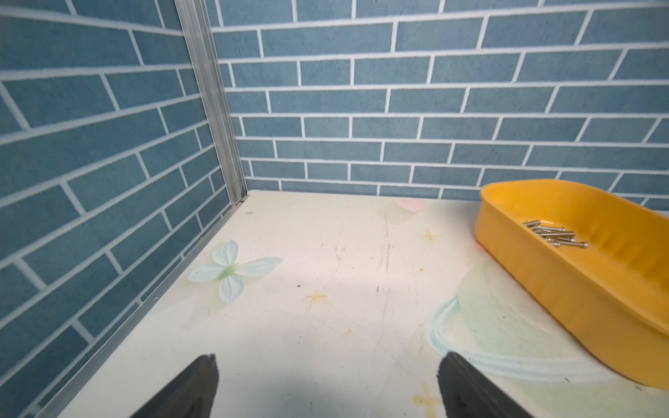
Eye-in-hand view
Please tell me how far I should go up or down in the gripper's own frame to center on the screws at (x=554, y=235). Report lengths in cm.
Move 7.7 cm down.

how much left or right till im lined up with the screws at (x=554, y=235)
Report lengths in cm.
Estimate: 32.6 cm to the right.

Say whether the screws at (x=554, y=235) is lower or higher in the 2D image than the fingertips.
In the 2D image, the screws at (x=554, y=235) appears higher than the fingertips.

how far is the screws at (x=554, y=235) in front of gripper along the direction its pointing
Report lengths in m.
0.230 m or so.

